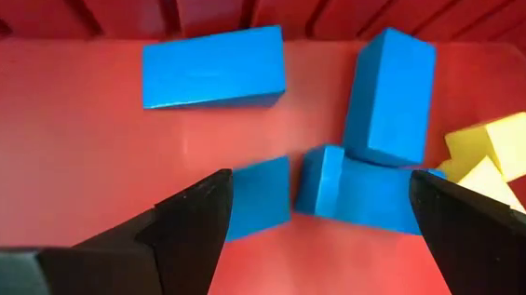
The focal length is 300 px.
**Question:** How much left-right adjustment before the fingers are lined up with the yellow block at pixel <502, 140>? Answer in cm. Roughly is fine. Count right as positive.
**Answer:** 10

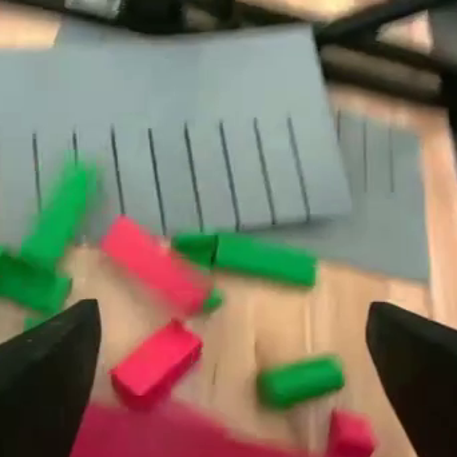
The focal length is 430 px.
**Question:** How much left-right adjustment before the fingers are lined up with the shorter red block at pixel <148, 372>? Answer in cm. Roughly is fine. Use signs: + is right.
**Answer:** -4

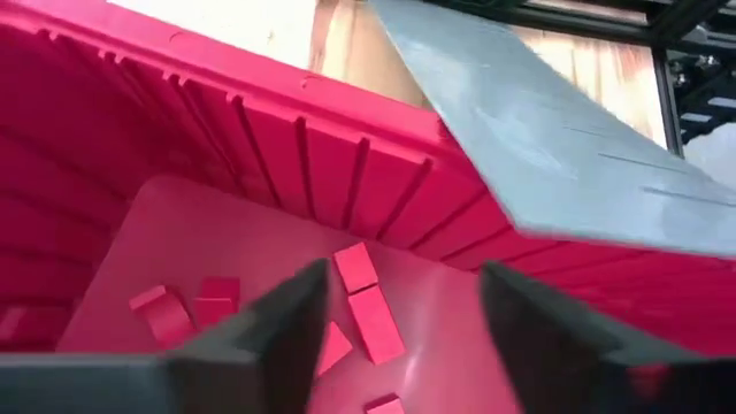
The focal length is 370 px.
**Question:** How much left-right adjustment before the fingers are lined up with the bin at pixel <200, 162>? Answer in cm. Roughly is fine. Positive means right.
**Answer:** -14

